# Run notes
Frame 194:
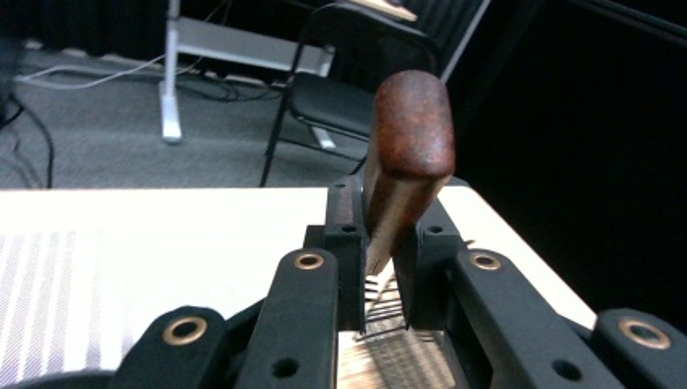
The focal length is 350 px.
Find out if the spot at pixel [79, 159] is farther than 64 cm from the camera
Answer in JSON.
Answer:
{"answer": true}
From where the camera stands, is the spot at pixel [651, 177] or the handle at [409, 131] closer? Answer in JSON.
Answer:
{"answer": "handle at [409, 131]"}
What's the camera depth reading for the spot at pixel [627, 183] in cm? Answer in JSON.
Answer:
{"answer_cm": 101.2}
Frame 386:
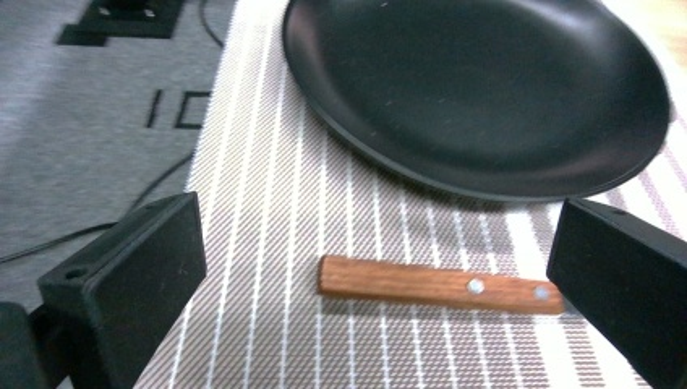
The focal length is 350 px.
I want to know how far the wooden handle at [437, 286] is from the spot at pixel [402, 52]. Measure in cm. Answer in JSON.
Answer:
{"answer_cm": 14.6}
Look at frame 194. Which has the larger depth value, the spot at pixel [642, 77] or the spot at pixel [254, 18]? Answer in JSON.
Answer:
{"answer": "spot at pixel [254, 18]"}
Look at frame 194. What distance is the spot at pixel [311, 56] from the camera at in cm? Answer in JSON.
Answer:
{"answer_cm": 187.8}
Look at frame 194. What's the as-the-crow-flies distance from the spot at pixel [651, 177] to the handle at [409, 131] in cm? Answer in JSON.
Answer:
{"answer_cm": 123.2}
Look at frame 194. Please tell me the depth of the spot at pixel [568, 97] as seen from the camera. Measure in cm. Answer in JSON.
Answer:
{"answer_cm": 117.3}
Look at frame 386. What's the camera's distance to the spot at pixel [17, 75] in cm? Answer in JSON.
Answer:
{"answer_cm": 101.2}
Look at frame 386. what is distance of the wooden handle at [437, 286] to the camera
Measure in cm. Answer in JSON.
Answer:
{"answer_cm": 13.7}
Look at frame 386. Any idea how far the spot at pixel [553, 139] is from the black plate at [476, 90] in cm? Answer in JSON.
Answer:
{"answer_cm": 5.0}
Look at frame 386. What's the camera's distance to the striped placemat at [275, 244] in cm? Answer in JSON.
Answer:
{"answer_cm": 15.2}
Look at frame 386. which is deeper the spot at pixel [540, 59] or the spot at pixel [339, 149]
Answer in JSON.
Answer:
{"answer": "spot at pixel [540, 59]"}
